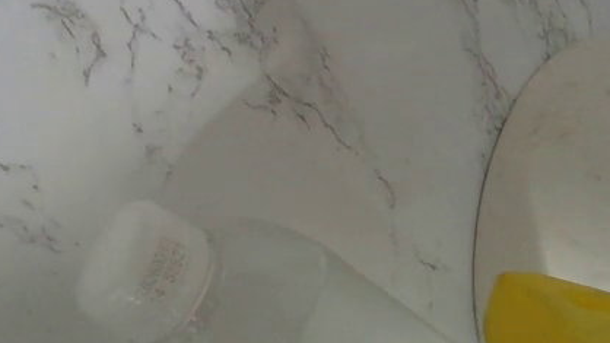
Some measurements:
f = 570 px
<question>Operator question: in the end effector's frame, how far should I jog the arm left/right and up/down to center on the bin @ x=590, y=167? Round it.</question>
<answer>Right by 14 cm, down by 5 cm</answer>
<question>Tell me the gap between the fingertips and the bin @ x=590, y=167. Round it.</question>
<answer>Approx. 18 cm</answer>
